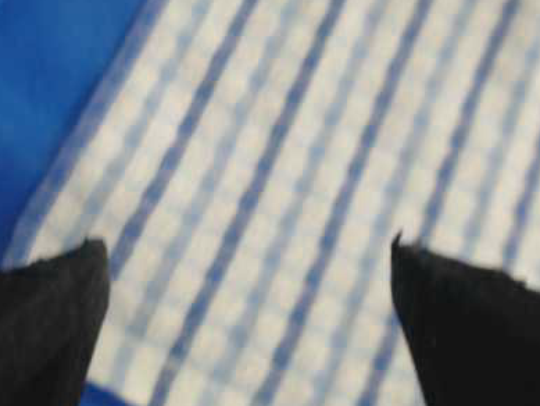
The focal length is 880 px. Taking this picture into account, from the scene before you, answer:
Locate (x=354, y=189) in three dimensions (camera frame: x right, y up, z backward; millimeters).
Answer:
(27, 4, -280)

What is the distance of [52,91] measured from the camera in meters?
0.279

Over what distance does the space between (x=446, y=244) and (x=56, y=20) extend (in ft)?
0.473

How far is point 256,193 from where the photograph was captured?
276 millimetres

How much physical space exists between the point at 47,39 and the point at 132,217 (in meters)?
0.067

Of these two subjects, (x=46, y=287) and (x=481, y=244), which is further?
(x=481, y=244)

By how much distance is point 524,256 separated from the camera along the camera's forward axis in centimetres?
28.2

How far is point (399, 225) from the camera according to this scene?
0.279m

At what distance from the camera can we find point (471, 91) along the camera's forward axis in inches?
11.66

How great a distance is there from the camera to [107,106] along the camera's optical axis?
0.278 m

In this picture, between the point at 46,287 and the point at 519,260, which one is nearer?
the point at 46,287

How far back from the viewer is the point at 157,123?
10.97 inches

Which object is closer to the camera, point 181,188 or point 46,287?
point 46,287

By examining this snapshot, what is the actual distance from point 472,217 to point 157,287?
0.334 ft

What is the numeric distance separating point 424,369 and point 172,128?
5.94 inches

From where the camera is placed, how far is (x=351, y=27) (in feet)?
0.976

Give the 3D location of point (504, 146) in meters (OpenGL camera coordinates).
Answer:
(0.076, 0.018, -0.292)

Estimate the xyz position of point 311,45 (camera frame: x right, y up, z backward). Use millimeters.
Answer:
(14, 52, -294)

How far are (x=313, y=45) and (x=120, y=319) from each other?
110 mm

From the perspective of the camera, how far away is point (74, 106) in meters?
0.279

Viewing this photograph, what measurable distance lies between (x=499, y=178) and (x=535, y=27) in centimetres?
5.7
